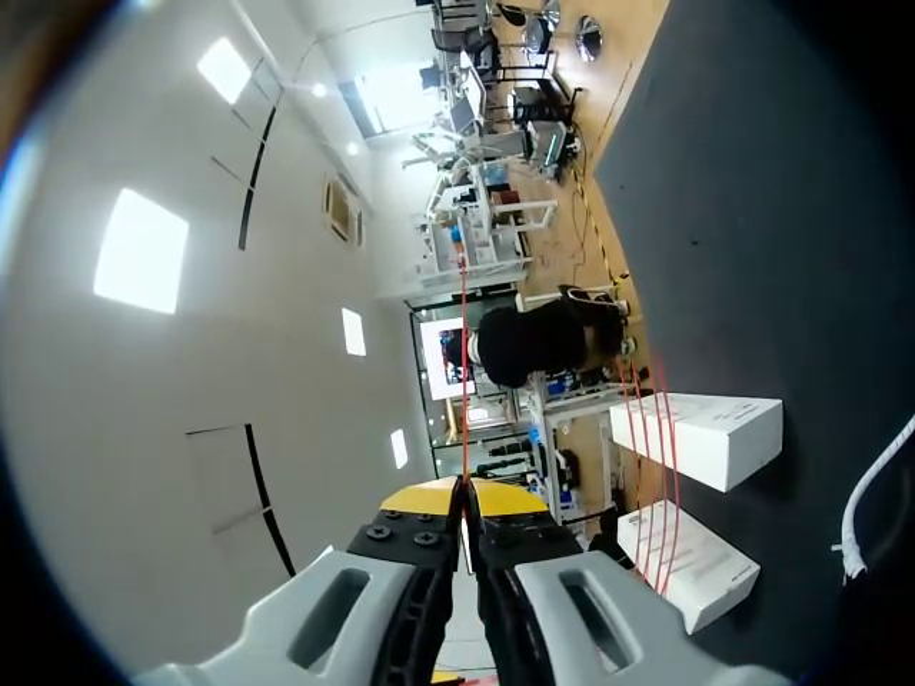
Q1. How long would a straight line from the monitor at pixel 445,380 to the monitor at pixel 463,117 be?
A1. Roughly 205.3 centimeters

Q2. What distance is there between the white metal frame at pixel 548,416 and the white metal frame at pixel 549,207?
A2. Roughly 213.5 centimeters

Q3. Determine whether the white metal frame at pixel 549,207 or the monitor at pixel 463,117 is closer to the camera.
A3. The monitor

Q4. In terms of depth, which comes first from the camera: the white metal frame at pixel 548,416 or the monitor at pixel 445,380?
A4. The white metal frame

